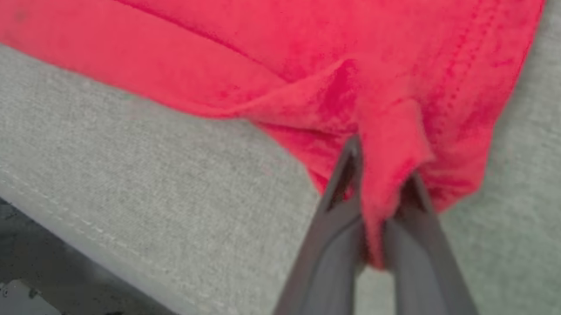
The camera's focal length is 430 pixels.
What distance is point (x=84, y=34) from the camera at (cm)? It's about 17.5 centimeters away.
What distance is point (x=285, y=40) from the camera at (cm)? It's about 14.0 centimeters away.
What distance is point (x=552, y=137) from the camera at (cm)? It's about 10.4 centimeters away.
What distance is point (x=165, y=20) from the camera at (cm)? It's about 16.3 centimeters away.
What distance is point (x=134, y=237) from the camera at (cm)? It's about 17.0 centimeters away.
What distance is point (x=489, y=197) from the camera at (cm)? It's about 11.0 centimeters away.
